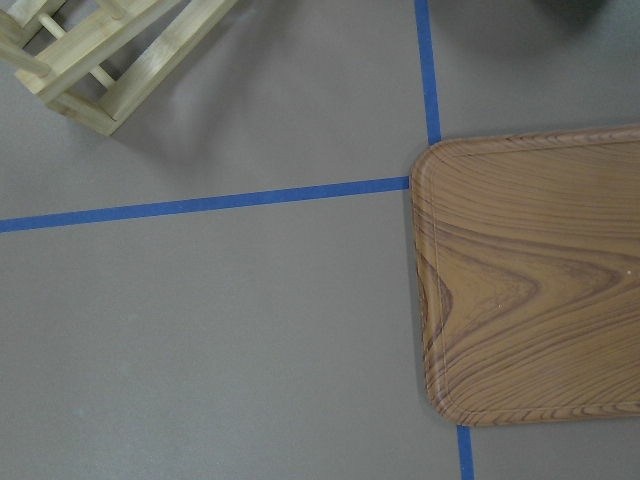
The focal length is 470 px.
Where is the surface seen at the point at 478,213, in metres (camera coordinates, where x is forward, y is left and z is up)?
(0.343, -0.117, 0.022)

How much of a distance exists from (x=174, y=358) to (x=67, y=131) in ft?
0.659

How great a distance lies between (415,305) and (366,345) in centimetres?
4.9

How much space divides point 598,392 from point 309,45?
0.339 metres

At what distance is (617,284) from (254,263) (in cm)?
27.0

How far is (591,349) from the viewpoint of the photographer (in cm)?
34.0

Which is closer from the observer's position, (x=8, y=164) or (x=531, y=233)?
(x=531, y=233)

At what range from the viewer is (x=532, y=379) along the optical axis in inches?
13.49

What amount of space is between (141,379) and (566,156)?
367mm

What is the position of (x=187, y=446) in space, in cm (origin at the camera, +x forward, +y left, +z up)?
(36.9, 10.5, -16.2)

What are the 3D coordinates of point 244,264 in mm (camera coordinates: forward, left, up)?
(366, 60, -17)

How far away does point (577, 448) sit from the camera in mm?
353

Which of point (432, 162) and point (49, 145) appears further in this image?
point (49, 145)

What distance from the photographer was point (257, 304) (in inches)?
14.39

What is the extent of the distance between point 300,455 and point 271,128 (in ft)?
0.843

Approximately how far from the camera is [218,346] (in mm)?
367

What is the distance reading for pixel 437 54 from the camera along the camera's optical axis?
0.356 metres

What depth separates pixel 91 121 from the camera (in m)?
0.334

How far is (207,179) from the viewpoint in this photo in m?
0.366

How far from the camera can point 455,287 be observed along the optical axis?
34.5cm
